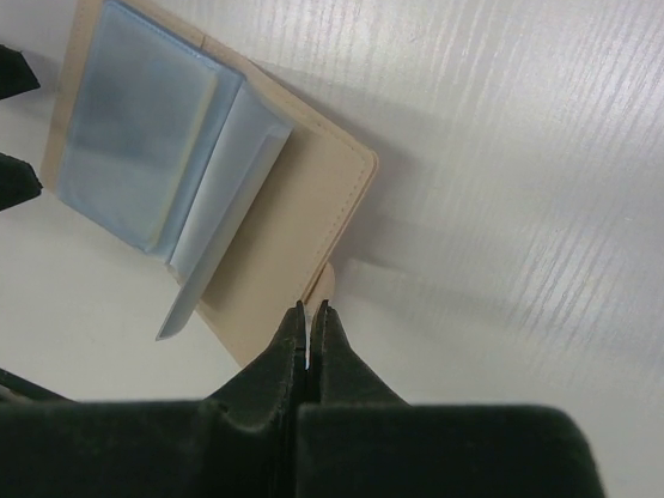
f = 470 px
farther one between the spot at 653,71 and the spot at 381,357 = The spot at 381,357.
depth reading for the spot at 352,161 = 15.8 centimeters.
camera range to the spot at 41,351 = 27.4 centimeters.
